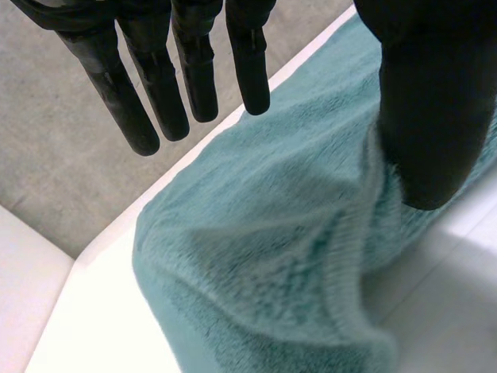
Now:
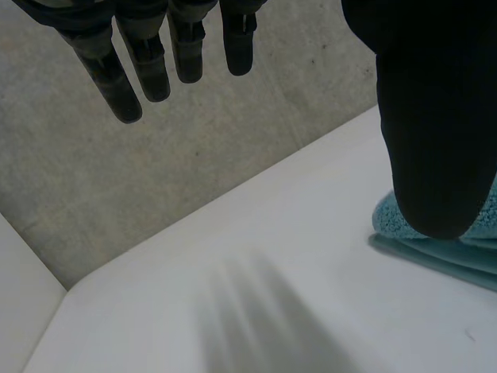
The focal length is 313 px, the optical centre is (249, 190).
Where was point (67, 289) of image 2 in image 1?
[74, 258]
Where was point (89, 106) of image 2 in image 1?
[45, 59]
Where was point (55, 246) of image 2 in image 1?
[51, 217]
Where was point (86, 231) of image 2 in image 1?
[79, 196]
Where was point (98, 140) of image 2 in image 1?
[65, 95]
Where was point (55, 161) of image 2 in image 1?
[26, 127]
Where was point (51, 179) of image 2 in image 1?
[26, 147]
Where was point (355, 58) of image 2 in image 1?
out of view
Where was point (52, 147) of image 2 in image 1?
[18, 112]
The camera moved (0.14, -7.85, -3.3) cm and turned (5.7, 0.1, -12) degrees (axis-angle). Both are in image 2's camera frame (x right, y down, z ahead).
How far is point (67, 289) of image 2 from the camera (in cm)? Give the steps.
Same point in image 1: (74, 258)
Lens distortion: small
Corrected for the turn = (74, 258) rotated by (-5.7, -0.1, 12) degrees = (56, 252)
Disparity in y = 252 - 289 = -37 px
Pixels from centre = 252 - 190 = 62 px
Depth = (focal length · move down - pixels from centre · move ahead) / disparity = (313 · (-7.85) - 62 · (-3.3)) / (-37) = (-2457.05 - (-204.6)) / (-37) = -2252.45 / (-37) = 60.9 cm
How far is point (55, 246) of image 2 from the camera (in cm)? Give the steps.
Same point in image 1: (51, 217)
Lens distortion: small
Corrected for the turn = (51, 217) rotated by (-5.7, -0.1, 12) degrees = (44, 206)
Disparity in y = 206 - 246 = -40 px
Pixels from centre = 206 - 190 = 16 px
Depth = (focal length · move down - pixels from centre · move ahead) / disparity = (313 · (-7.85) - 16 · (-3.3)) / (-40) = (-2457.05 - (-52.8)) / (-40) = -2404.25 / (-40) = 60.1 cm
